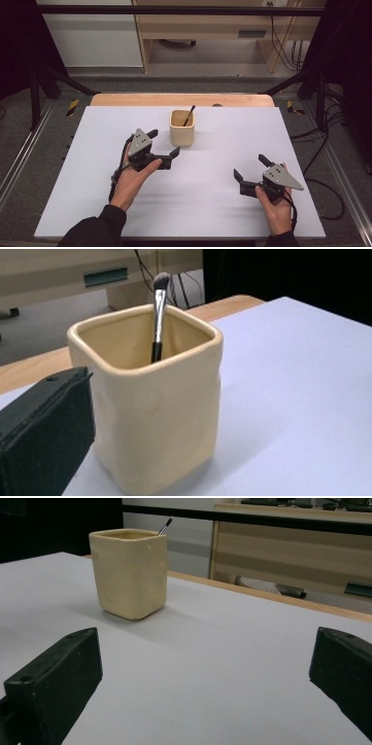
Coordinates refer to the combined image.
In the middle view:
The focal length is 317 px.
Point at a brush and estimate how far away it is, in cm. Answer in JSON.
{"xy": [159, 316], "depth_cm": 23.5}
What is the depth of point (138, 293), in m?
1.762
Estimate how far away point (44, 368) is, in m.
0.388
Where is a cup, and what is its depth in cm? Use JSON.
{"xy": [148, 403], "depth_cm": 17.6}
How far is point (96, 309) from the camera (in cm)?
207.2
